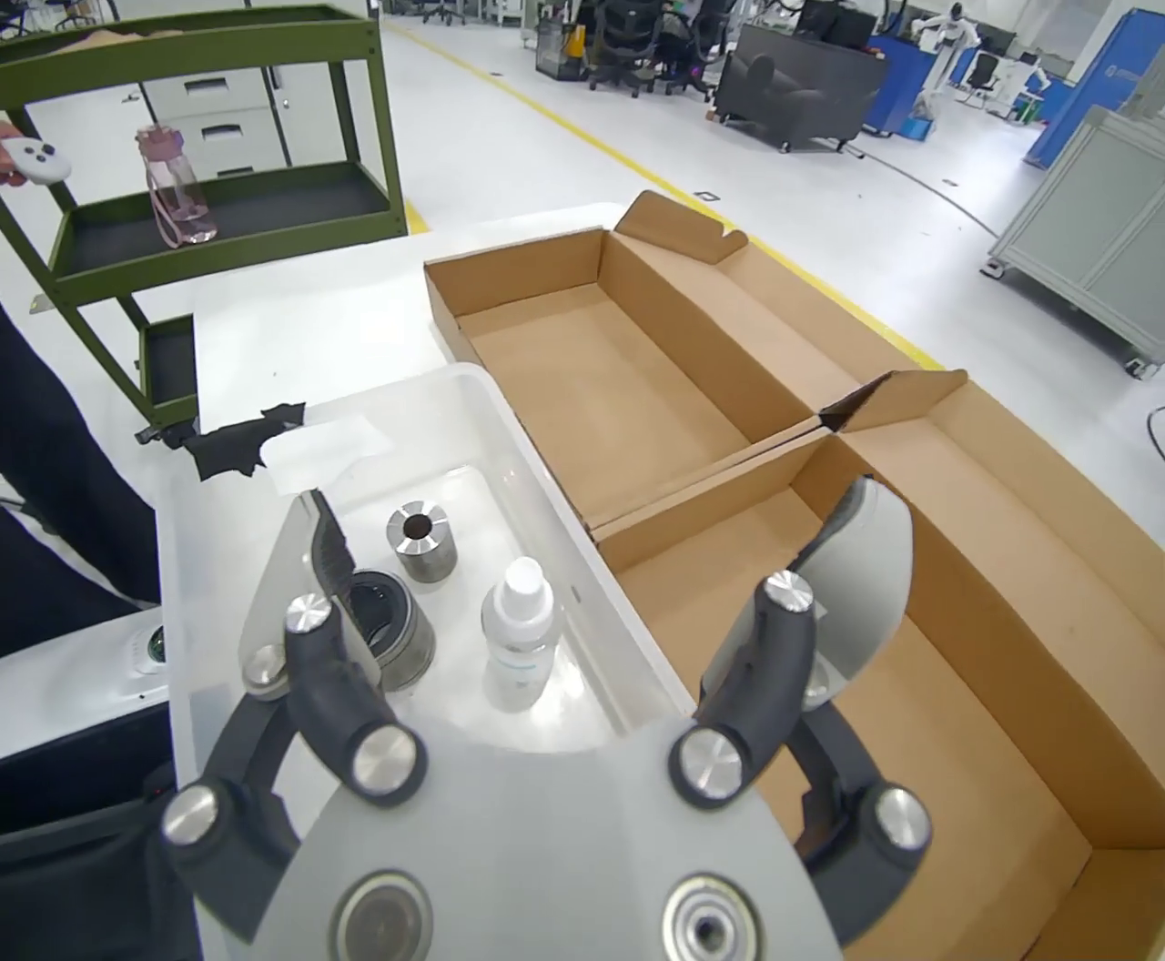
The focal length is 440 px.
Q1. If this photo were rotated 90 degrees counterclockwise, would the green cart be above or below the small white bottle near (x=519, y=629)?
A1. below

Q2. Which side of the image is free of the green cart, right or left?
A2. right

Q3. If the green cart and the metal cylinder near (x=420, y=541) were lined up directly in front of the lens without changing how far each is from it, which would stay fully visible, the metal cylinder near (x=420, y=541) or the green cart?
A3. the metal cylinder

